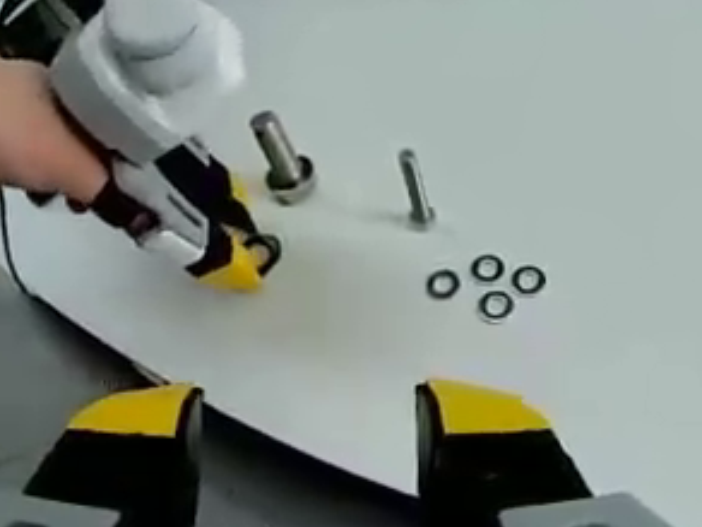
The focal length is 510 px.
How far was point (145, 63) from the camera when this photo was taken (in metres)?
0.167

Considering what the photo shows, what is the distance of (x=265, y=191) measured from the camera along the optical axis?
37.1 cm

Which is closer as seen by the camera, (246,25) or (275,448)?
(275,448)

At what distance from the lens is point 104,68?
6.71 inches

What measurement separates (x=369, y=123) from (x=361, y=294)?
5.93 inches

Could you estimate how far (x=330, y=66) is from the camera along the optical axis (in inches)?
17.43

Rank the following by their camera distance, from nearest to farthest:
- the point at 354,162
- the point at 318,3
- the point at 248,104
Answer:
1. the point at 354,162
2. the point at 248,104
3. the point at 318,3

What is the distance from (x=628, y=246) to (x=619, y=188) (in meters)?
0.044

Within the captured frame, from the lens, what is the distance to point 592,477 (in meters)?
0.208

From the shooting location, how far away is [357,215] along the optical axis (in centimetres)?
33.5

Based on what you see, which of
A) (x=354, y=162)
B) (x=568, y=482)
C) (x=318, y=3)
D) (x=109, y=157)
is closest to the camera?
(x=568, y=482)

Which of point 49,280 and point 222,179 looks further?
point 49,280

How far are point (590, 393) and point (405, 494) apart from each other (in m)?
0.102

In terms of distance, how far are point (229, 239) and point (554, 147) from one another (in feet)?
0.720

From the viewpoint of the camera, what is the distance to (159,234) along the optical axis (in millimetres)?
234

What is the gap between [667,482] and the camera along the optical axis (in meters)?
0.193

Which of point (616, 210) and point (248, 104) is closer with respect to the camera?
point (616, 210)

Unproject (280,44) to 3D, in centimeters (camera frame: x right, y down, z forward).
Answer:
(-7.2, -22.7, 49.1)

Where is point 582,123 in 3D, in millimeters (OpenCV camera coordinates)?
(167, -90, 324)

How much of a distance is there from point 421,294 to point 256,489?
141 millimetres

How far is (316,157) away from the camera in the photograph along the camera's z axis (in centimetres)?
37.7

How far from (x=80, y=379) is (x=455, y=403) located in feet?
1.010

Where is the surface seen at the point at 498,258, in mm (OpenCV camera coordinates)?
(86, -1, 287)
